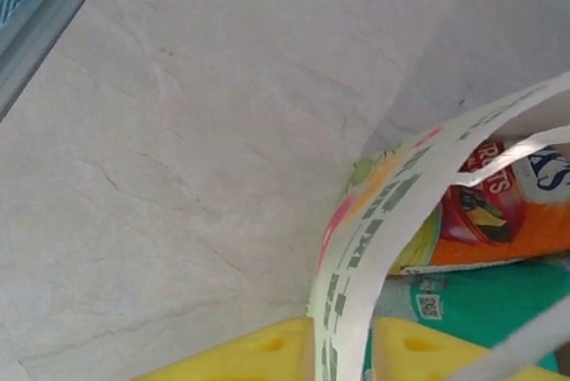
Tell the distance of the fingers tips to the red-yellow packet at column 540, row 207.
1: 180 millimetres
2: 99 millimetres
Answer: 1
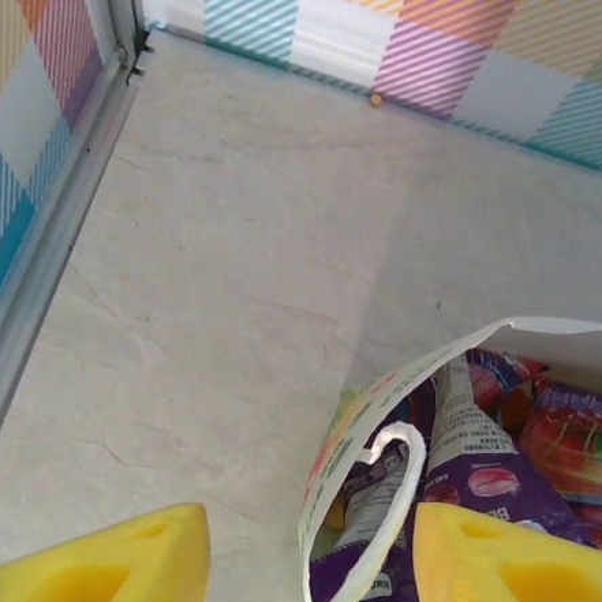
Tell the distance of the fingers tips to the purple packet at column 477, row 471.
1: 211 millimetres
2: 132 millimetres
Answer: 2
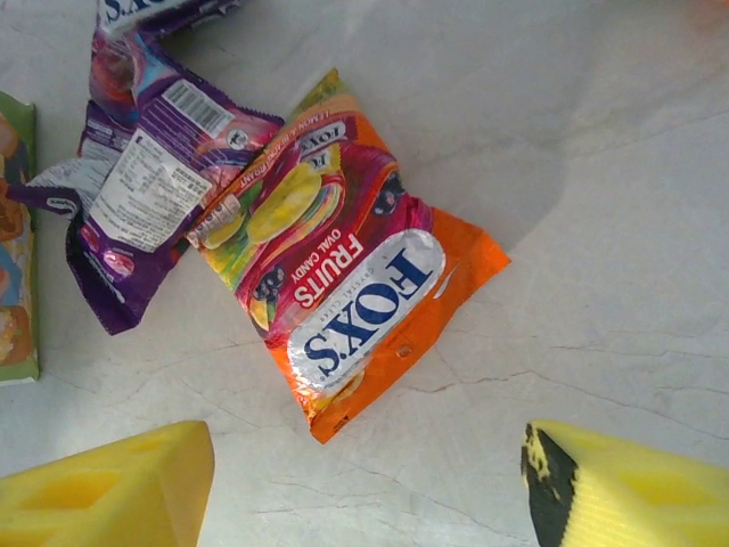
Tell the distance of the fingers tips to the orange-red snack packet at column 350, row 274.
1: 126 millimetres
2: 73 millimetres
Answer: 1
